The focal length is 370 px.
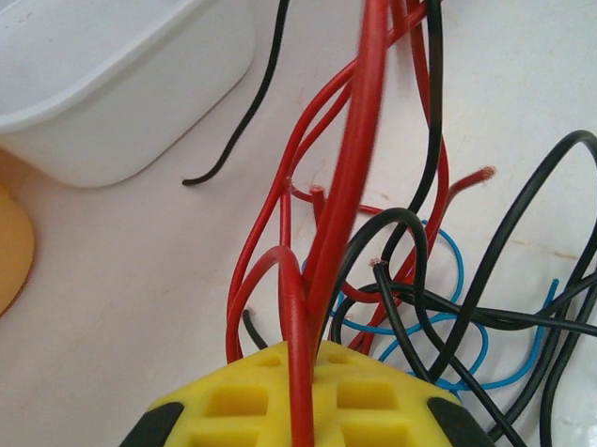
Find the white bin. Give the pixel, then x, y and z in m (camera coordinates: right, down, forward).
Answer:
[120, 84], at (-0.072, -0.056, 0.148)

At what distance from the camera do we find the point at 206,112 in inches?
7.98

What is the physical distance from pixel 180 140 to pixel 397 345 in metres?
0.152

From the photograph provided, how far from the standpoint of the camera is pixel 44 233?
7.49 inches

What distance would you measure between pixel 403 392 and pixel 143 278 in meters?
0.137

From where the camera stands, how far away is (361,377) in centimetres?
7.2

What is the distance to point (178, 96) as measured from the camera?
177mm

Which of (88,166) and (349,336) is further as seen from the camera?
(88,166)

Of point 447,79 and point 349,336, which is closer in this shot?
point 349,336

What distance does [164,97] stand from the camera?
0.170 m

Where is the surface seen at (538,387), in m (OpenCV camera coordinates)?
(0.082, 0.056, 0.125)

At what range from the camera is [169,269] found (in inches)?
6.67

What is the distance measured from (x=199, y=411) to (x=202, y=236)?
4.72 inches

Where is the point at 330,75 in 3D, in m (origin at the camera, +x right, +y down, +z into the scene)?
(0.018, -0.084, 0.209)

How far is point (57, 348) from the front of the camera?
161 mm

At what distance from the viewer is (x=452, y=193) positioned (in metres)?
0.163

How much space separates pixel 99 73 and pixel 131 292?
0.093 metres

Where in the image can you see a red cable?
(301, 375)

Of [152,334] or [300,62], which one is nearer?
[152,334]
